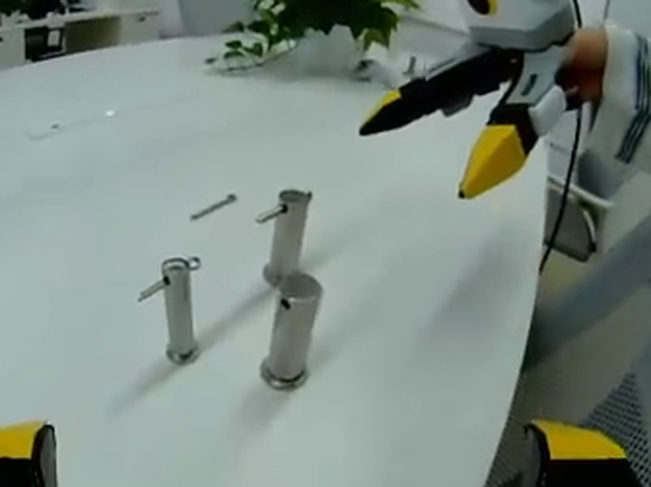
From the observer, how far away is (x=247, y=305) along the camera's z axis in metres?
0.261

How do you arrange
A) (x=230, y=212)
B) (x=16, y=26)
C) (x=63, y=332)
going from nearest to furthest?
(x=63, y=332)
(x=230, y=212)
(x=16, y=26)

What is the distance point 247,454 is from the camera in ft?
0.576

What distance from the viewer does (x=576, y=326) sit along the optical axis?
28.0cm

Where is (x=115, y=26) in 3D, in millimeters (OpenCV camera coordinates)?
(-1597, -1736, 2601)

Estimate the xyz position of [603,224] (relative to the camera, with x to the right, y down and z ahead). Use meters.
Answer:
(0.864, -0.064, 1.064)

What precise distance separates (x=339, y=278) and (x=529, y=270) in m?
0.197

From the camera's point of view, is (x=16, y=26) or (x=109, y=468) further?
(x=16, y=26)

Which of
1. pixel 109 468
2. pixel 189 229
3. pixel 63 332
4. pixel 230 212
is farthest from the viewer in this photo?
pixel 230 212

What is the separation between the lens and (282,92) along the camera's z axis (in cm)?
73.1

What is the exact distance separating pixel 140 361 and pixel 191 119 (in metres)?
0.418

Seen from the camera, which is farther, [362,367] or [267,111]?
[267,111]

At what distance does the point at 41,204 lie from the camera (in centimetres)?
30.8

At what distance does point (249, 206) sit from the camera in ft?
1.193

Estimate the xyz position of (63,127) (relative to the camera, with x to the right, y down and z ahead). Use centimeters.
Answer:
(-35.0, -16.2, 45.9)

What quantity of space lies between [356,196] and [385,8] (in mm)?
773

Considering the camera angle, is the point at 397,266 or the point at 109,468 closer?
the point at 109,468

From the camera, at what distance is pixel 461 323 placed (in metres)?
0.285

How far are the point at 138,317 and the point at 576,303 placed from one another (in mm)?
320

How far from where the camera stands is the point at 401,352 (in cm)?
25.2

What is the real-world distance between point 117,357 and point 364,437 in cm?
14.2

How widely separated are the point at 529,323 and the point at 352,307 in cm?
14.9

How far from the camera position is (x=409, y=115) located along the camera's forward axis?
322 mm
